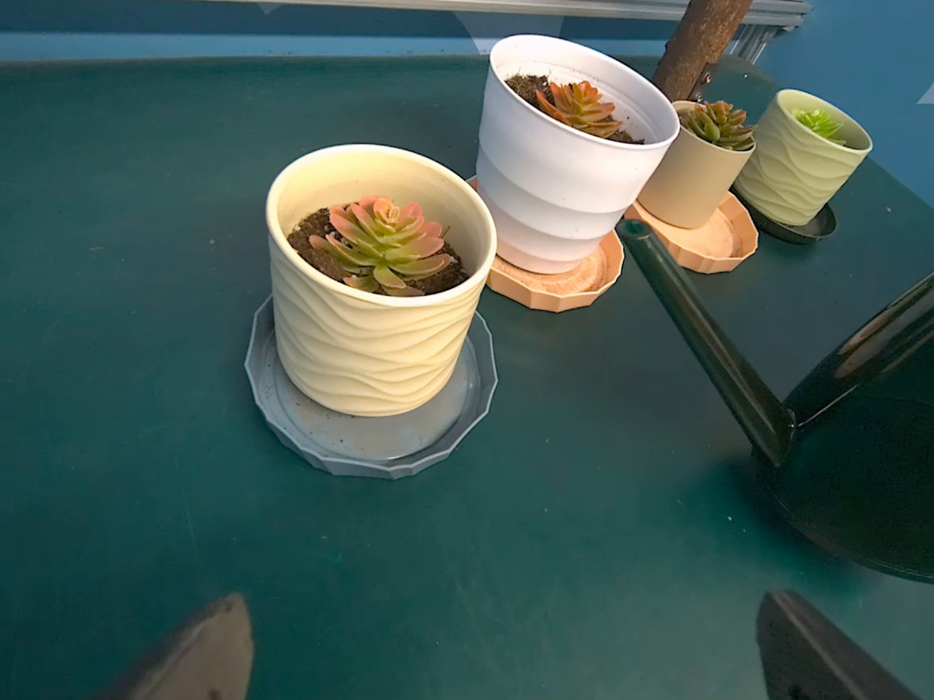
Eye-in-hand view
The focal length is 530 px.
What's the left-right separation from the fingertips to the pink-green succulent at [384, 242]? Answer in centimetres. Maybe 6 centimetres left.
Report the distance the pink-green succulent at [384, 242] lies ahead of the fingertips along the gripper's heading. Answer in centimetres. 17 centimetres more.
